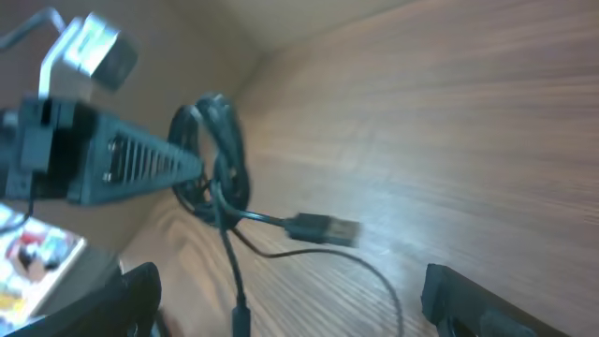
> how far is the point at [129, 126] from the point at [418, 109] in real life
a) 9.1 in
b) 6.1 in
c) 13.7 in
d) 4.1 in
c
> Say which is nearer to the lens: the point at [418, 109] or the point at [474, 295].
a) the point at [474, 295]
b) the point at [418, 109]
a
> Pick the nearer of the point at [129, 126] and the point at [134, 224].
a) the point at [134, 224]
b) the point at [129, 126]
b
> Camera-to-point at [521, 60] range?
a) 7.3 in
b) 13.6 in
b
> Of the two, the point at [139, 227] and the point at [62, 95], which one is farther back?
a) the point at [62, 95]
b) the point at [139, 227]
b
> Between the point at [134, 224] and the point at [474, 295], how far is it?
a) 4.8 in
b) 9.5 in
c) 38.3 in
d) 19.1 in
c
